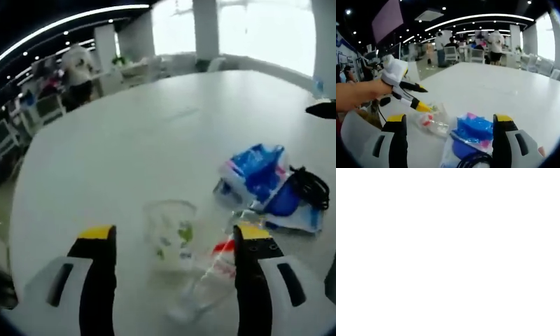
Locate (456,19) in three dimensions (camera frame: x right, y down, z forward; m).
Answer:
(0.430, -3.385, 3.159)

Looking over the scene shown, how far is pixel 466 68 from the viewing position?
0.889 metres

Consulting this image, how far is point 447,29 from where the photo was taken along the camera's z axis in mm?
4918

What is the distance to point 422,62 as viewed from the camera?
520.5cm

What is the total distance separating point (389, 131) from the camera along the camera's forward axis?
5.9 centimetres

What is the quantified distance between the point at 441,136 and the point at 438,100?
0.703 ft

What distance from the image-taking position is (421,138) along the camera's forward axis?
23.1cm

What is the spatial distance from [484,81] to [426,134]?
512 mm

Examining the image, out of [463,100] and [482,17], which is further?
[482,17]

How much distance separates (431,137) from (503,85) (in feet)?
1.764

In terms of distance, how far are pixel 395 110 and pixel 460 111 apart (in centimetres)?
35.4

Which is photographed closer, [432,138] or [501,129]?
[501,129]

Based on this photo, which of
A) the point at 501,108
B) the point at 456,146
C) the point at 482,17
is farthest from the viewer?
the point at 482,17

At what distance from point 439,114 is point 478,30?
10.929ft

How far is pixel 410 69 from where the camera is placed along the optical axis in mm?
1912

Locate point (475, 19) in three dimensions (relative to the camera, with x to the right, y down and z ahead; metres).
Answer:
(1.672, -3.923, 3.535)

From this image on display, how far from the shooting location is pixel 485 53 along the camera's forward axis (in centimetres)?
228.5

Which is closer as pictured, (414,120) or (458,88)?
(414,120)

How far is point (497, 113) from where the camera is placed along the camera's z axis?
281 millimetres

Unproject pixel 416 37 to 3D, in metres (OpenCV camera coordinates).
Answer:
(-2.272, -3.280, 4.688)

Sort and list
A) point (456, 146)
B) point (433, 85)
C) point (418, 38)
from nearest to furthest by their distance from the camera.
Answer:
1. point (456, 146)
2. point (433, 85)
3. point (418, 38)

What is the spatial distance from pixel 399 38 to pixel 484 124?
6.236 meters

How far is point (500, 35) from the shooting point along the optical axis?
1752mm
